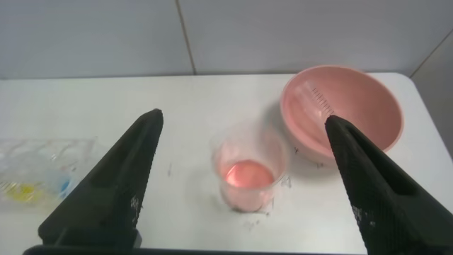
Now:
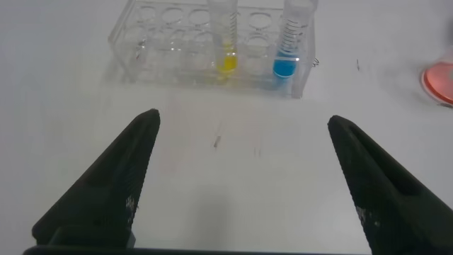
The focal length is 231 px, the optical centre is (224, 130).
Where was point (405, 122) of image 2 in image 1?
[195, 233]
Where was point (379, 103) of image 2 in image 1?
[176, 213]
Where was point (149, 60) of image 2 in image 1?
out of view
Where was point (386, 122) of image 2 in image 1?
[177, 236]
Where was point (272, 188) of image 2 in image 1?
out of view
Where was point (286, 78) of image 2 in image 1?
hidden
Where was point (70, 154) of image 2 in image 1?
out of view
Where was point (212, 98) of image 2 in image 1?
[24, 221]
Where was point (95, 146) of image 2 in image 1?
out of view
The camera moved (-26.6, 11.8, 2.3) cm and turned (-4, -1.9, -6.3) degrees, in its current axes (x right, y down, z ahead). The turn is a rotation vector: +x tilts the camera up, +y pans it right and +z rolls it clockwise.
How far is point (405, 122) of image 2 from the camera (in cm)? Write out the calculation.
In image 1: (195, 233)
Lens distortion: small
Without the rotation = (195, 233) rotated by (4, 1.9, 6.3) degrees = (194, 211)
Disparity in x = 194 - 405 = -211 px
Pixels from centre = 194 - 224 = -30 px
Depth = (focal length · move right - pixels from centre · move ahead) / disparity = (231 · (-26.6) - (-30) · 2.3) / (-211) = (-6144.6 - (-69)) / (-211) = -6075.6 / (-211) = 28.8 cm
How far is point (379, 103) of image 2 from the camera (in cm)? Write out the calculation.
In image 1: (176, 213)
Lens distortion: small
Without the rotation = (176, 213) rotated by (4, 1.9, 6.3) degrees = (177, 190)
Disparity in x = 177 - 379 = -202 px
Pixels from centre = 177 - 224 = -47 px
Depth = (focal length · move right - pixels from centre · move ahead) / disparity = (231 · (-26.6) - (-47) · 2.3) / (-202) = (-6144.6 - (-108.1)) / (-202) = -6036.5 / (-202) = 29.9 cm
